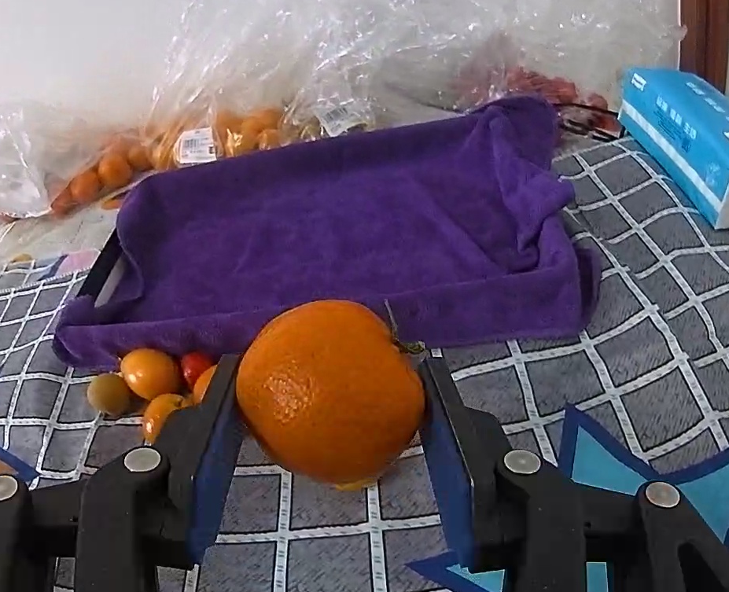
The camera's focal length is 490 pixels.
How far off is the spot at (x=459, y=262) from whoever took this picture, in meters?
It's roughly 0.306 m from the lens.
How far away does the spot at (x=76, y=1) sit from the point where this was shot, in meters?
The spot at (x=76, y=1) sits about 0.433 m away.
How long would a straight line from the spot at (x=90, y=365) to the spot at (x=76, y=1) be, in meters?
Around 0.461 m.
how far away is the spot at (x=431, y=324) from the spot at (x=308, y=281)
Give it in meters.
Estimated: 0.100 m.
